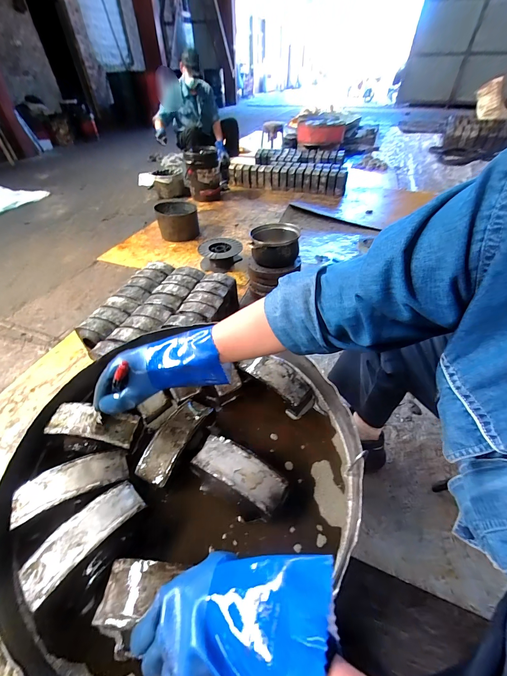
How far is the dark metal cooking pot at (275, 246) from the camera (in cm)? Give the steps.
Edge pixels: (250, 245), (299, 245)
Actual span across the line of sight ≈ 22.6 cm
Apparent span = 299 − 250 = 49 px
Focal length ≈ 280 px
Depth = focal length × actual span / apparent span = 280 × 22.6 / 49 = 129.1 cm
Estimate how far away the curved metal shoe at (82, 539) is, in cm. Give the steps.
Edge pixels: (22, 593), (133, 486)
Actual span across the line of sight ≈ 21.7 cm
Apparent span = √((133 − 22)² + (593 − 486)²) = 154 px
Depth = focal length × actual span / apparent span = 280 × 21.7 / 154 = 39.5 cm
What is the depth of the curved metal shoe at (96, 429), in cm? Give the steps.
Edge pixels: (52, 416), (135, 431)
Actual span across the line of sight ≈ 15.5 cm
Apparent span = √((135 − 52)² + (431 − 416)²) = 84 px
Depth = focal length × actual span / apparent span = 280 × 15.5 / 84 = 51.7 cm
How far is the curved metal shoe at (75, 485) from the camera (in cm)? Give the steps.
Edge pixels: (11, 507), (125, 457)
Actual span across the line of sight ≈ 20.1 cm
Apparent span = √((125 − 11)² + (507 − 457)²) = 124 px
Depth = focal length × actual span / apparent span = 280 × 20.1 / 124 = 45.4 cm
